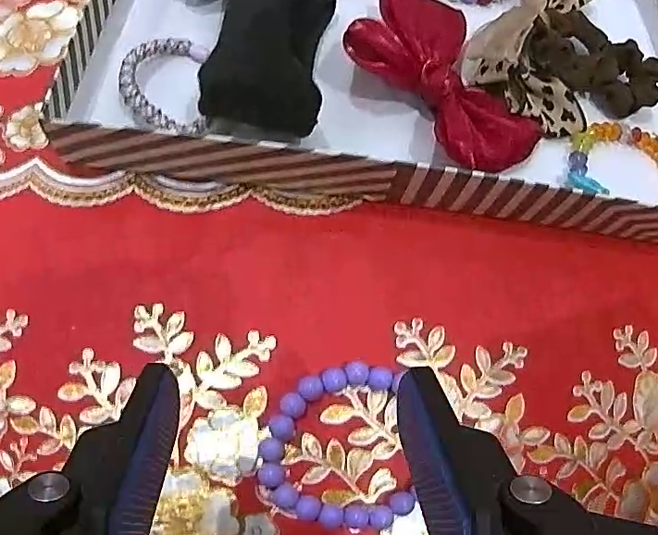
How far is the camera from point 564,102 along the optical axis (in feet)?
0.862

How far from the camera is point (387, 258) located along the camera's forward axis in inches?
9.36

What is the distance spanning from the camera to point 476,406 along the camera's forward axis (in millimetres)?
218

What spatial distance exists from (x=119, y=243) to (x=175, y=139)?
53 mm

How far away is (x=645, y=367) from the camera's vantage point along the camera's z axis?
0.231 metres

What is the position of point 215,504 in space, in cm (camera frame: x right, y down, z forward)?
(-4.1, 8.8, 19.5)

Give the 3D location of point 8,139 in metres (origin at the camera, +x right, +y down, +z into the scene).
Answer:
(-0.155, -0.062, 0.241)

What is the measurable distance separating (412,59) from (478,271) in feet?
0.326

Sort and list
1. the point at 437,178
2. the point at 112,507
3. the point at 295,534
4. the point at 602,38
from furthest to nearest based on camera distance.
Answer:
1. the point at 602,38
2. the point at 437,178
3. the point at 295,534
4. the point at 112,507

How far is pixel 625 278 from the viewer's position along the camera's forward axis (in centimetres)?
24.7

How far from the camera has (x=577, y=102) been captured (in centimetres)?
26.0

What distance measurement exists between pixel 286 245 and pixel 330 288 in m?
0.026

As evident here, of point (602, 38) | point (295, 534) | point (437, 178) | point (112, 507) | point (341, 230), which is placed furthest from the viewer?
point (602, 38)

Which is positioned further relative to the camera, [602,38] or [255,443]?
[602,38]

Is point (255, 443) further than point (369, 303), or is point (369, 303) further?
point (369, 303)

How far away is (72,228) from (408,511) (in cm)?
17.9

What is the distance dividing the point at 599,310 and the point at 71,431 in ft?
0.754

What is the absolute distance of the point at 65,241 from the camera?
22.7 cm

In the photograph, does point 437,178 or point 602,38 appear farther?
point 602,38

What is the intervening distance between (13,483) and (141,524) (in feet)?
0.468

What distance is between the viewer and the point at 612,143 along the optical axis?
0.270 metres

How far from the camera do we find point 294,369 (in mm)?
217

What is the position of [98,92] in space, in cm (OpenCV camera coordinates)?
(-11.0, -8.5, 25.0)
